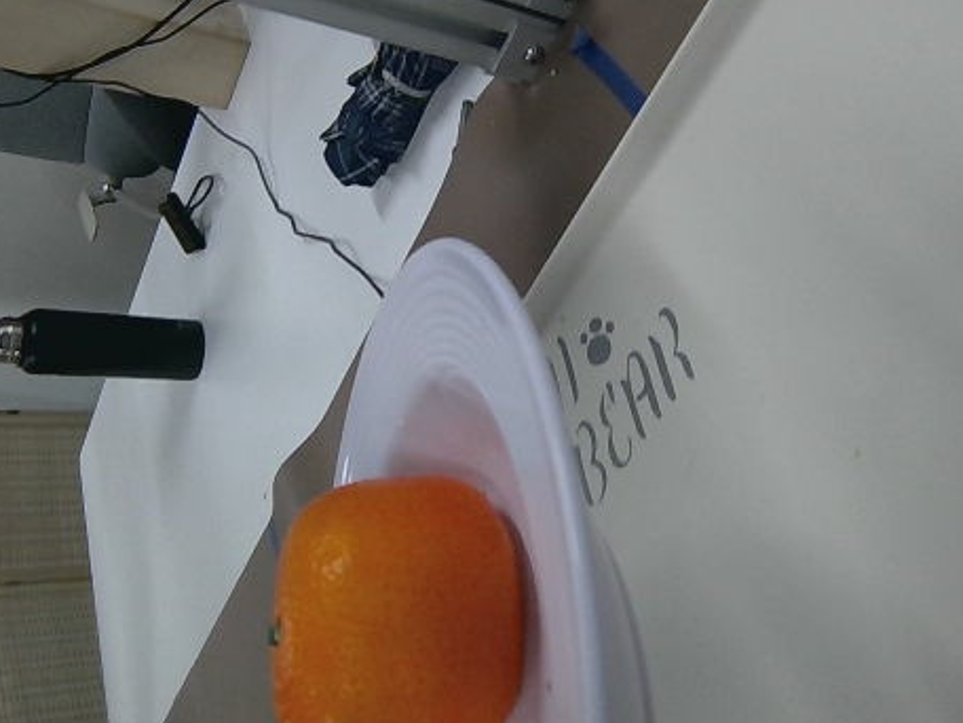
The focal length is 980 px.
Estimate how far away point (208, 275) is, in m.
1.128
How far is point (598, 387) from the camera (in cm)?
39.5
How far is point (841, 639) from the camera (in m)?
0.293
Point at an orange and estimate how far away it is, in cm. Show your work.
Pixel: (398, 607)
Edge pixels: (273, 628), (522, 628)
Size in the image = 522 - 273 = 249 px
Physical size ~ 5.1 cm
Distance = focal length * physical size / size in the image = 980 * 5.1 / 249 = 20.1 cm
